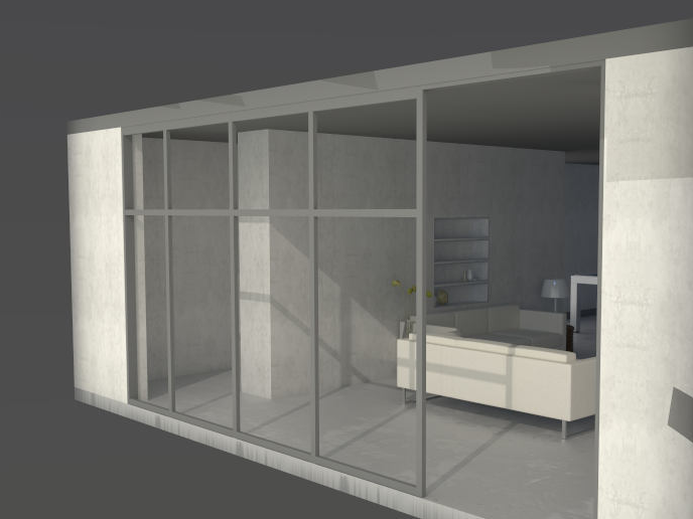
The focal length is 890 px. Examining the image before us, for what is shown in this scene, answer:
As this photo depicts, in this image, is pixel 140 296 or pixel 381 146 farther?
pixel 381 146

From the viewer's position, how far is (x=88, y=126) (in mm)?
8552

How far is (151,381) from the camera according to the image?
30.4ft

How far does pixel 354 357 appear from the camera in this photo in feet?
29.6

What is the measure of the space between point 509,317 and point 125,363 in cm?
441

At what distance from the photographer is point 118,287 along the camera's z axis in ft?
27.1

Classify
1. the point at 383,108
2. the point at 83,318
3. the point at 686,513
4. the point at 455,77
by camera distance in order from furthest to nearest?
the point at 83,318
the point at 383,108
the point at 455,77
the point at 686,513

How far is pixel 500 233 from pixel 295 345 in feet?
10.6

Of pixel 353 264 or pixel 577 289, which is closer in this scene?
pixel 353 264

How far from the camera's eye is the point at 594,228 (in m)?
14.7

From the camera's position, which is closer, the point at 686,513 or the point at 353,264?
the point at 686,513

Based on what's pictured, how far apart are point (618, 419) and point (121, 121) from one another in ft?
17.7

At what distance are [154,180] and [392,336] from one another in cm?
294

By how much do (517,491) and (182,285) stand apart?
5.06 meters

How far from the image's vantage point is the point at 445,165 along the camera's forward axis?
32.2 feet

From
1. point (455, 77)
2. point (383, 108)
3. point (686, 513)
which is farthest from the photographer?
point (383, 108)

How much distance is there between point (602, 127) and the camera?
14.4 ft

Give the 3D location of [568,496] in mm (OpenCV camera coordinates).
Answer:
(1366, 1460, 5412)

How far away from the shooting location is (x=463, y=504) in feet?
17.4

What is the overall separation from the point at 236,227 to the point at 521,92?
2451mm

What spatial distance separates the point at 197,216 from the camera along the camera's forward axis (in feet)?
31.7

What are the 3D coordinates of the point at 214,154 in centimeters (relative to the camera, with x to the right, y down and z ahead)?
(-143, -114, 976)

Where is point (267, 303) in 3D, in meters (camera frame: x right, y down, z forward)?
(-0.73, 0.41, 8.33)
